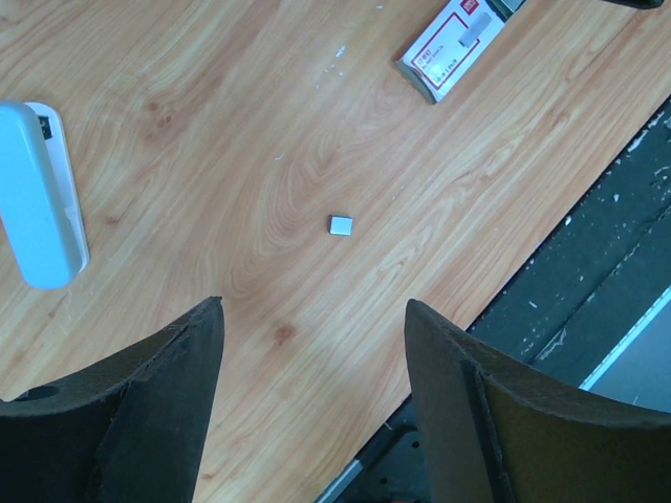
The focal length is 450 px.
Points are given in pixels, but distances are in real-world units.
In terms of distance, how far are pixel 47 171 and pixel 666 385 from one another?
51.8 centimetres

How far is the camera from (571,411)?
0.067 metres

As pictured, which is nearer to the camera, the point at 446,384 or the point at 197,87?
the point at 446,384

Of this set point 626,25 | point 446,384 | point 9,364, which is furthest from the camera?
point 626,25

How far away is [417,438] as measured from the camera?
36.9 centimetres

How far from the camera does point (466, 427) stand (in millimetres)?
91

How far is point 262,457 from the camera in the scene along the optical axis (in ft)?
1.153

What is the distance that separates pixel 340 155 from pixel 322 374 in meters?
0.164

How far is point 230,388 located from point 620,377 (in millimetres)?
337

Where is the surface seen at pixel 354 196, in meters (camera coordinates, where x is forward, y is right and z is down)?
(0.321, 0.013, -0.039)

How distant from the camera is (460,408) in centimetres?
9.4

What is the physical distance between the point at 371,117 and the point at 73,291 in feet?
0.762

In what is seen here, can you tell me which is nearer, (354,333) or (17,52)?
(17,52)

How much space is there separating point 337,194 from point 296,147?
0.141 feet

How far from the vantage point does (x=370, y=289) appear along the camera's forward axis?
339 mm

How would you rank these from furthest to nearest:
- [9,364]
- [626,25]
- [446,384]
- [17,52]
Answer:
[626,25] → [9,364] → [17,52] → [446,384]

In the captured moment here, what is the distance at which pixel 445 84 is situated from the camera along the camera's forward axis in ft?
1.002

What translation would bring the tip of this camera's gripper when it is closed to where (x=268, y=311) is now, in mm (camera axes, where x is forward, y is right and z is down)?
(177, -41, 25)

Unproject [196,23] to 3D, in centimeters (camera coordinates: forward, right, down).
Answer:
(27.5, -8.6, -14.0)

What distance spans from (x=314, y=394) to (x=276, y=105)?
0.214m

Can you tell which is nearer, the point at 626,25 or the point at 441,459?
the point at 441,459

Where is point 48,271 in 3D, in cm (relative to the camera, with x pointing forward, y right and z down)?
(25.0, -16.4, 1.2)

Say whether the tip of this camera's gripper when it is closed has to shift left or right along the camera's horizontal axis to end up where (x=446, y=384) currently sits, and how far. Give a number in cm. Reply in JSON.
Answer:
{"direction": "right", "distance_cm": 3.3}

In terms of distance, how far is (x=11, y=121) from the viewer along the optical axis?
217 mm

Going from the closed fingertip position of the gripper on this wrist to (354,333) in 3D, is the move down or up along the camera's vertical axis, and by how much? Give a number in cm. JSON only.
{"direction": "down", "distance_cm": 4.4}

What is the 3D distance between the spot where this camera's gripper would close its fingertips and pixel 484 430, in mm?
77

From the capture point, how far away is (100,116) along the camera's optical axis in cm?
27.4
